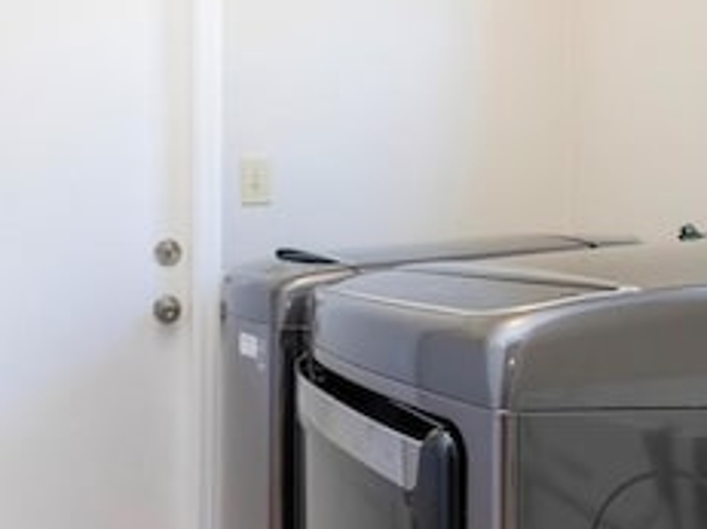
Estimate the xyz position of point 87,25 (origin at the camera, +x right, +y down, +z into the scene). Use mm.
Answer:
(-662, -583, 1919)

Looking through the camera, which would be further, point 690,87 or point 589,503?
point 690,87

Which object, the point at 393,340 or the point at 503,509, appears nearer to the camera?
the point at 503,509

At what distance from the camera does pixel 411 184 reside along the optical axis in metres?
2.10

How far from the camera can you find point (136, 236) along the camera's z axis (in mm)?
1939

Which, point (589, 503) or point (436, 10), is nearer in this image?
point (589, 503)

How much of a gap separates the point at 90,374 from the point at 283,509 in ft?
2.75

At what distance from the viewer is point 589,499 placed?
67cm

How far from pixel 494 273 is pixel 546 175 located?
1.30m

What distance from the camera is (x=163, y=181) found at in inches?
77.2

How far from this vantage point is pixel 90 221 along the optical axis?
75.3 inches

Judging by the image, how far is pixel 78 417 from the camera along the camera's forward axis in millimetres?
1902

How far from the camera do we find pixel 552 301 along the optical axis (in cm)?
70

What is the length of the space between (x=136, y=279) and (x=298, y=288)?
2.61ft

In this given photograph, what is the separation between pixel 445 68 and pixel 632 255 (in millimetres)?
1271

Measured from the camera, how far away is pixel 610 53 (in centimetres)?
204

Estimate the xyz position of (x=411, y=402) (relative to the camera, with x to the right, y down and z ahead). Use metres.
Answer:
(0.04, 0.13, 0.77)

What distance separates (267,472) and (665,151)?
111cm

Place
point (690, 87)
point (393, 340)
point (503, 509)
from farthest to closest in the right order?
point (690, 87)
point (393, 340)
point (503, 509)

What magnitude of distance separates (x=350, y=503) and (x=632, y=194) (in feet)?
4.07

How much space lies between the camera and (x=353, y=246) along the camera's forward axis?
2054 mm

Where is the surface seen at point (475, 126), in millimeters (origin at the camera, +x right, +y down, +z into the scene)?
(276, -338, 2136)

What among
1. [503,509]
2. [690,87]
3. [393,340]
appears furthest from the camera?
[690,87]
